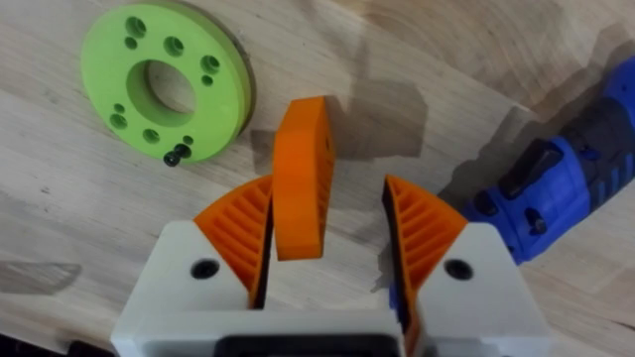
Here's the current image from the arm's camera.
Give the depth of the small dark screw seen at (176, 156) relative to the camera.
20.5cm or so.
What depth would a depth sensor at the camera report for the point at (196, 163)?
About 24.0cm.
The point at (238, 116) and the point at (575, 169): distance?
Around 17.2cm, point to point.
